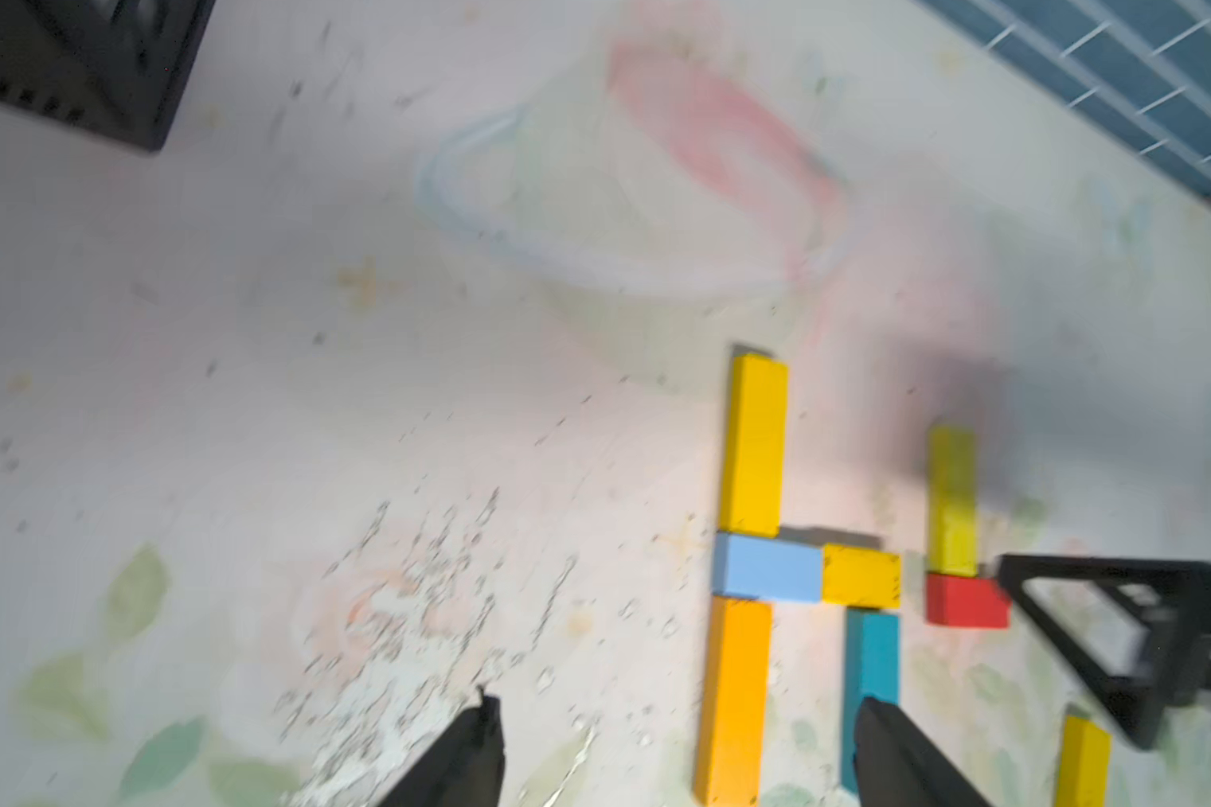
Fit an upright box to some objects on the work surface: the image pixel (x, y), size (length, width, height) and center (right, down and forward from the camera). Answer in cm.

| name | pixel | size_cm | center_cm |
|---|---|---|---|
| light blue block | [759, 568] | [5.8, 2.9, 1.6] | [8.3, 8.1, 27.6] |
| yellow block | [751, 488] | [8.8, 3.2, 1.5] | [7.8, 2.1, 28.5] |

